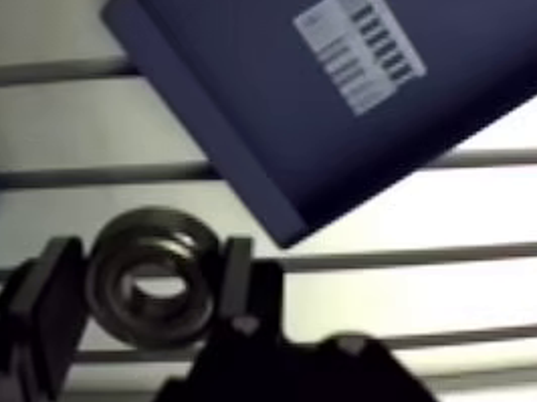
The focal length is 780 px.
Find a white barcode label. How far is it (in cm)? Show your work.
Position in the image: (352, 33)
Edges: (324, 68), (396, 22)
Size in pixels = sqrt((396 - 324)^2 + (68 - 22)^2) = 85 px
Actual size ≈ 3.5 cm
Depth = focal length * actual size / size in pixels = 780 * 3.5 / 85 = 32.1 cm
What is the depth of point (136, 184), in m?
0.345
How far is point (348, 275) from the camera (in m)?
0.369
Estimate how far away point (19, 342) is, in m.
0.136
